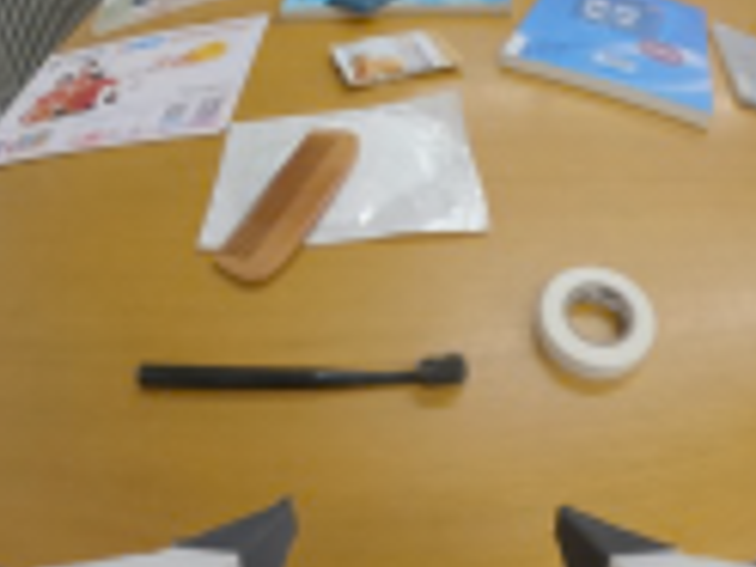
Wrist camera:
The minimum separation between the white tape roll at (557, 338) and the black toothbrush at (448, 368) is 4.2 cm.
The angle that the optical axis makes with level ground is 53°.
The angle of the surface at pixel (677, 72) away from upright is 89°.
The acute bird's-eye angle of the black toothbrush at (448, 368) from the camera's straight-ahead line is 86°.
